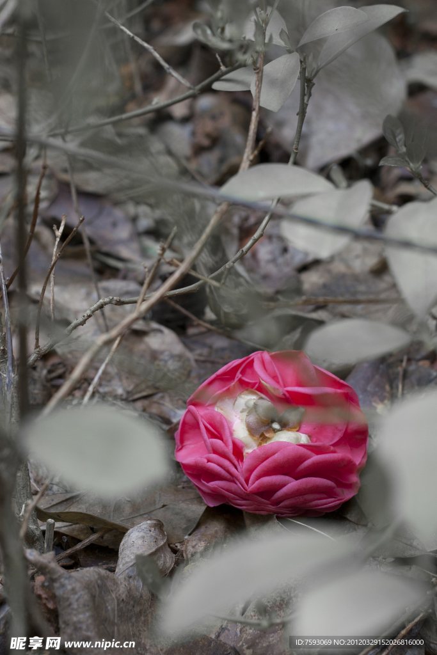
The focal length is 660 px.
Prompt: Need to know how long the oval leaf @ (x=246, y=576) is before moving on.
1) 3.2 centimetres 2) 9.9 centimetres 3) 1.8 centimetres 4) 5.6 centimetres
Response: 4

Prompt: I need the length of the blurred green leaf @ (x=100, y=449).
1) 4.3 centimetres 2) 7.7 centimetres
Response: 1

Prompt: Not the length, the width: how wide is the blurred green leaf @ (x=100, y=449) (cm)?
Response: 2.4 centimetres

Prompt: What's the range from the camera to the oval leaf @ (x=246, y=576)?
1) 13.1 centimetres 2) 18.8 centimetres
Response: 2

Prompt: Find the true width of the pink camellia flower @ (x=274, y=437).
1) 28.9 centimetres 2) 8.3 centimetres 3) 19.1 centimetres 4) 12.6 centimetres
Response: 2

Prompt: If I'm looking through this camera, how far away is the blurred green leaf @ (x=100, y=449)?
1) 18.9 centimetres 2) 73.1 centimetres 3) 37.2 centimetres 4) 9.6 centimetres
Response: 1

